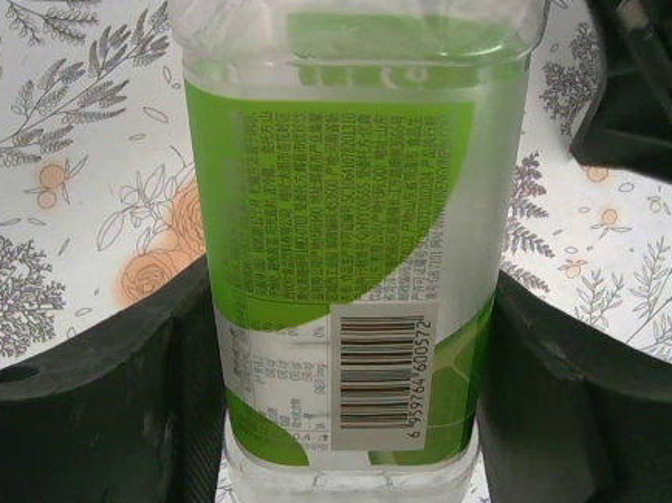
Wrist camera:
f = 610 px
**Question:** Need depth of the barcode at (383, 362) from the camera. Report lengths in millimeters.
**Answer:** 101 mm

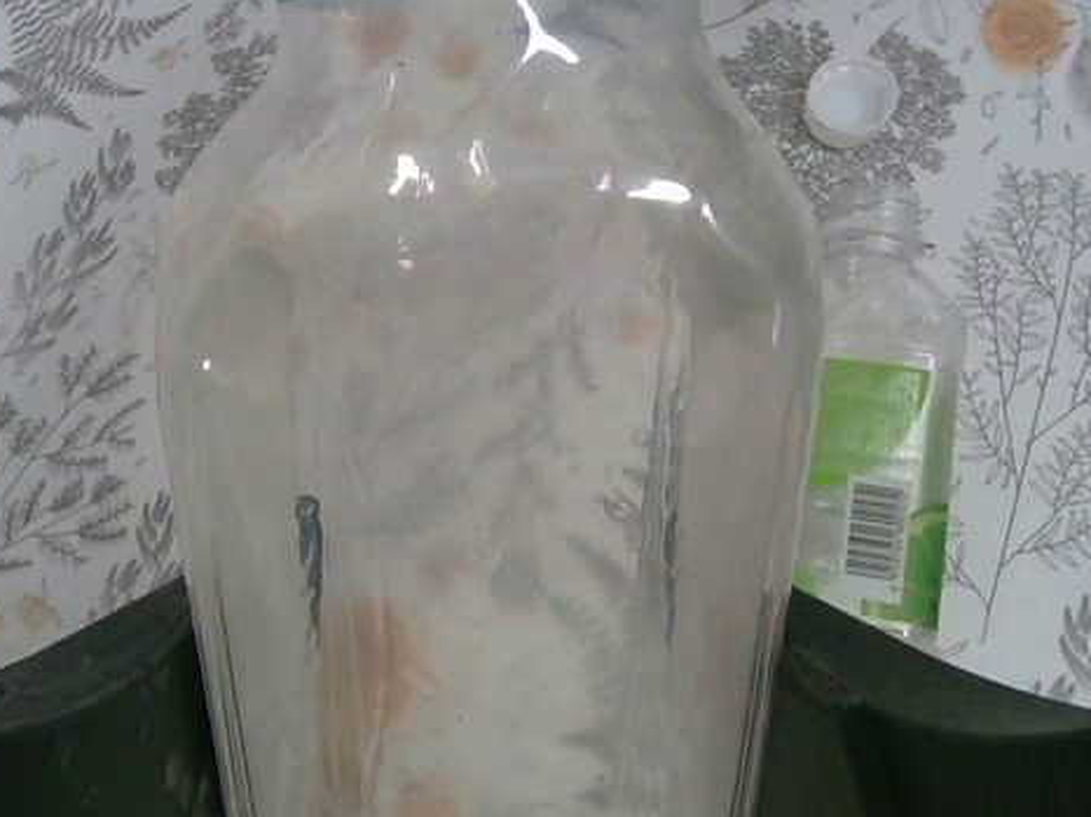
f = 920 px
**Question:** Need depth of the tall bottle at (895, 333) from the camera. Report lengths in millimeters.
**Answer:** 266 mm

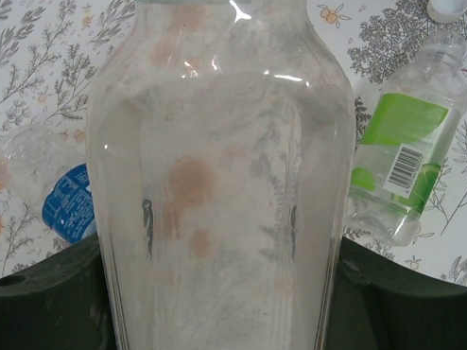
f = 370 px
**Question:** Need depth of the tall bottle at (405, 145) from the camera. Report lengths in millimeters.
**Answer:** 246 mm

